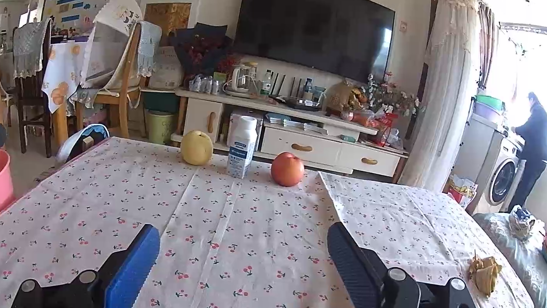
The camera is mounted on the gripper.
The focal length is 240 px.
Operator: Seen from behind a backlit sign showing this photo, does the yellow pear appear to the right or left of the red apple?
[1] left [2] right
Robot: [2]
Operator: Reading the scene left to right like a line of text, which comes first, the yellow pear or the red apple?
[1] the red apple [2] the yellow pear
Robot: [2]
